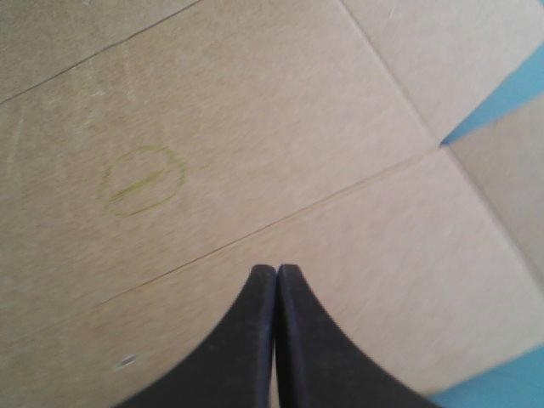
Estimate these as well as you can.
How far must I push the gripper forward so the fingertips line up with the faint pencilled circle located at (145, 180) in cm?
17.5

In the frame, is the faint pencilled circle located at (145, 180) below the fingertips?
no

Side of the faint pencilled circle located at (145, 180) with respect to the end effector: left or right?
left

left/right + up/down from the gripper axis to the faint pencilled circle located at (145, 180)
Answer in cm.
left 9.0 / down 2.9

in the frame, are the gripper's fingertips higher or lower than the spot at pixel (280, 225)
lower

